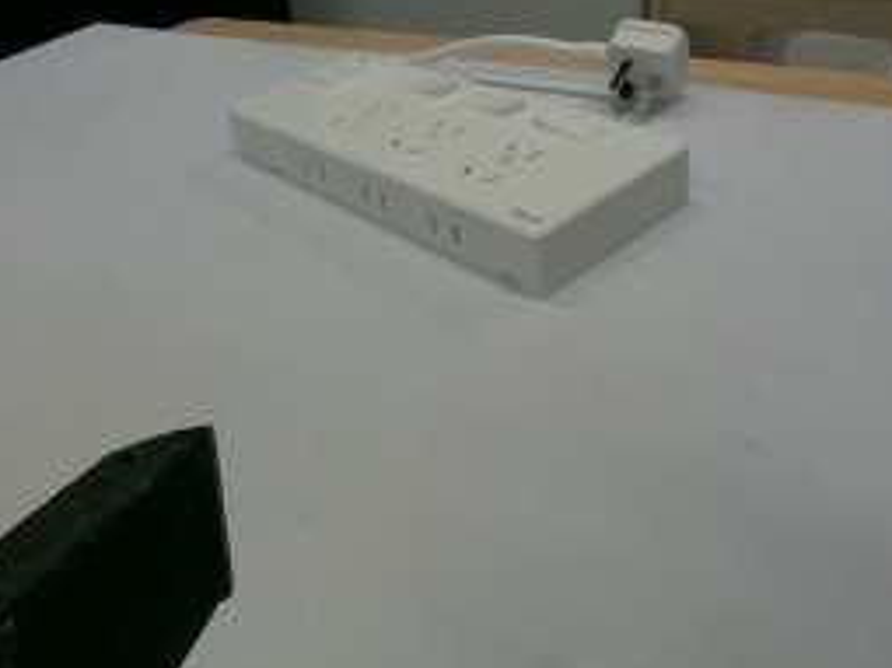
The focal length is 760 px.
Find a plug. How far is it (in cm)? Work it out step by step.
Pixel: (648, 43)
Edges: (610, 66), (687, 66)
Apparent span = 687 - 610 = 77 px
True span ≈ 3.6 cm
Distance from the camera = focal length * true span / apparent span = 760 * 3.6 / 77 = 35.5 cm
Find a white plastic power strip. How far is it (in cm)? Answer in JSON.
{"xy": [508, 180], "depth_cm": 28.0}
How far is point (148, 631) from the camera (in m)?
0.076
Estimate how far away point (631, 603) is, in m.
0.171
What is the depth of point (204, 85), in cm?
47.8
